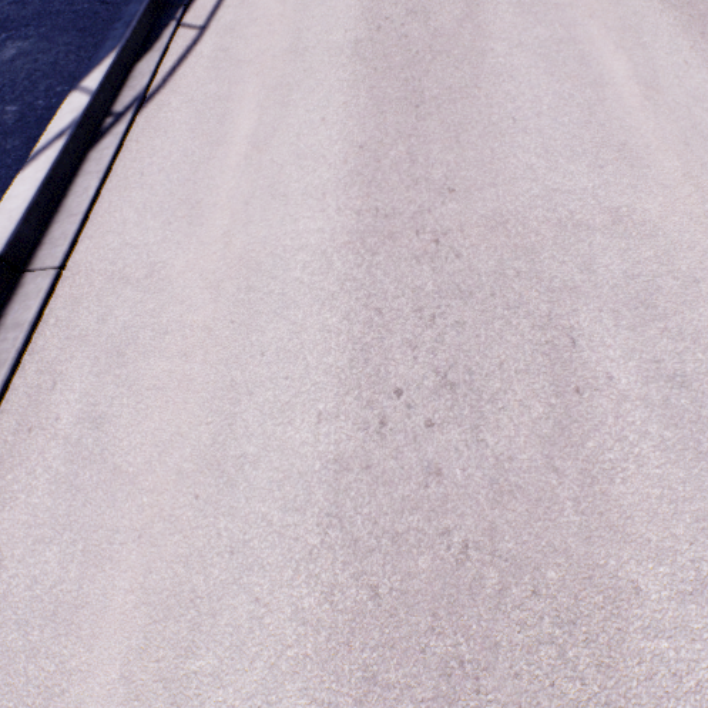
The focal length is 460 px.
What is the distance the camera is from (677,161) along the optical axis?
3.35 metres

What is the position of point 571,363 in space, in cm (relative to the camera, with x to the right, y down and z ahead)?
(137, 6, 278)

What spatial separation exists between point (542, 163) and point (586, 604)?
3.19m

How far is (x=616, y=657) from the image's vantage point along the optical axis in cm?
210

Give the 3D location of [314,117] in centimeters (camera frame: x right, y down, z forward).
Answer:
(-40, -247, 461)

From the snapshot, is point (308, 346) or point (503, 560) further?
point (308, 346)

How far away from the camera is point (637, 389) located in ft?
8.59

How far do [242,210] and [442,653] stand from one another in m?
3.61

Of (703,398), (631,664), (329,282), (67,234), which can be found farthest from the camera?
(67,234)

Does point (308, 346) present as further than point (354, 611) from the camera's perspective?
Yes

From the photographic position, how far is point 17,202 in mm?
4384

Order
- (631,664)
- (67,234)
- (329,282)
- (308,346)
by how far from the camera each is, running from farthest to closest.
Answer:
(67,234), (329,282), (308,346), (631,664)

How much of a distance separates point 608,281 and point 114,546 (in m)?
3.56

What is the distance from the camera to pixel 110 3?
7.60 meters

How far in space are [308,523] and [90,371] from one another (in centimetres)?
211

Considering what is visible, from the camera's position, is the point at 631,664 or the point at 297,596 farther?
the point at 297,596

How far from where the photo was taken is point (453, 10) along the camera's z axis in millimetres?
5125

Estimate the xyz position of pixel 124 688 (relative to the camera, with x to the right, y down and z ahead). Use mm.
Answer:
(-1149, 1682, 2514)

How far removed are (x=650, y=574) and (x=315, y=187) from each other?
3.66 m

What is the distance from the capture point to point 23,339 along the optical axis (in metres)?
3.81

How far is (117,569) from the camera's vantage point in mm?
2814

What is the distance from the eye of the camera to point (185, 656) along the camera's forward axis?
2518 mm

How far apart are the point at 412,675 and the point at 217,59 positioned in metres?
6.58
